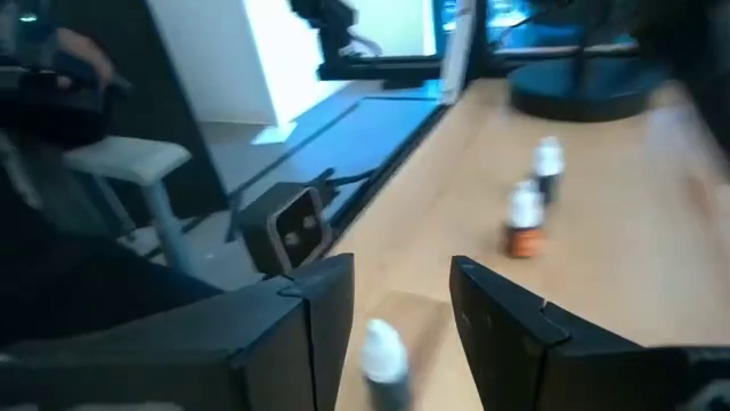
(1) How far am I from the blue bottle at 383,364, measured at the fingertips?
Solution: 6.0 cm
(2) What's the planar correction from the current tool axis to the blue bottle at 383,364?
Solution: left by 0.6 cm and down by 5.6 cm
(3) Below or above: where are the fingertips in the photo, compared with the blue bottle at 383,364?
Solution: above
